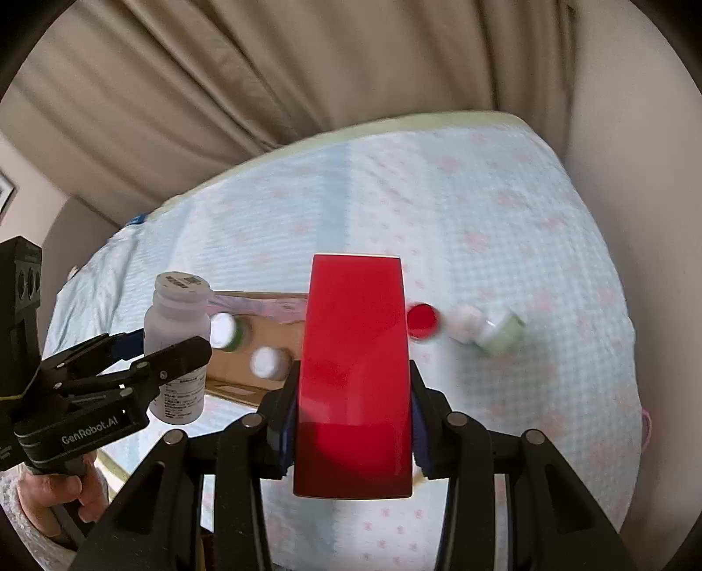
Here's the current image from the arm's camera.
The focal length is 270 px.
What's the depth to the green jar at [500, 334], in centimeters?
The green jar at [500, 334] sits about 33.4 centimeters away.
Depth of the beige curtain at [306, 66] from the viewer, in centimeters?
52.4 centimeters from the camera.
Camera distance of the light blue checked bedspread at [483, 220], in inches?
Looks like 16.3 inches.
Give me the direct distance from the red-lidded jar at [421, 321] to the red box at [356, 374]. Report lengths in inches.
That's roughly 10.7 inches.
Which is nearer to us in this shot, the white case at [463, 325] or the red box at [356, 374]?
It's the red box.
